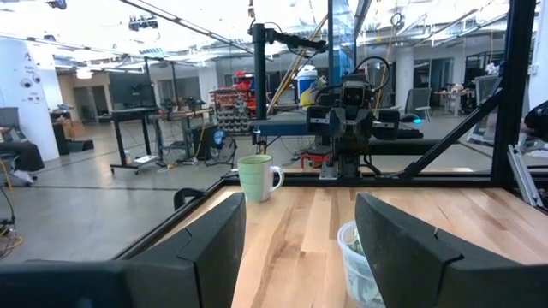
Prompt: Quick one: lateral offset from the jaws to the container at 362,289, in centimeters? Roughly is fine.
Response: 9 cm right.

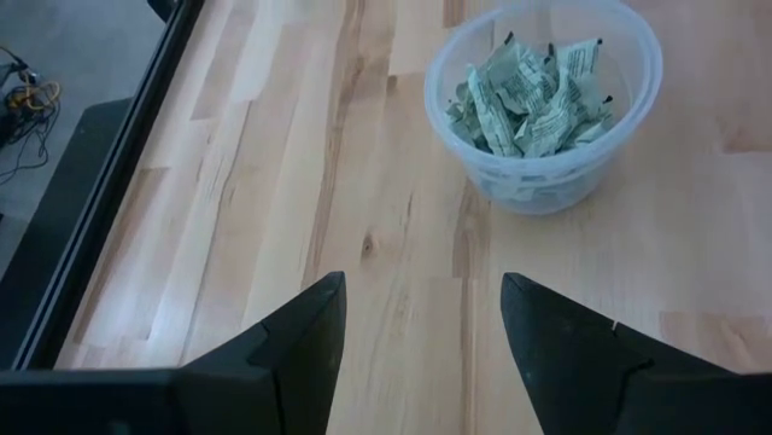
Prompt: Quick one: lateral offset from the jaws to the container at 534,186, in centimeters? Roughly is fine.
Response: 6 cm right.

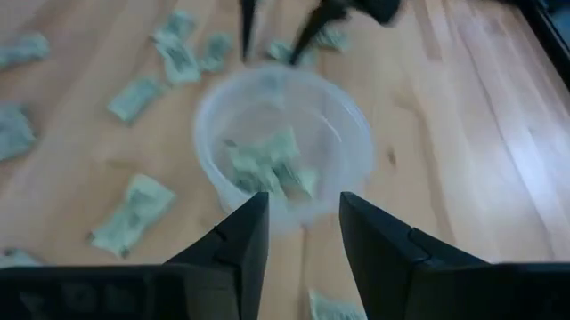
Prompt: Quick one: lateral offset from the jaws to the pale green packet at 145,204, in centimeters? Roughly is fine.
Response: 11 cm left.

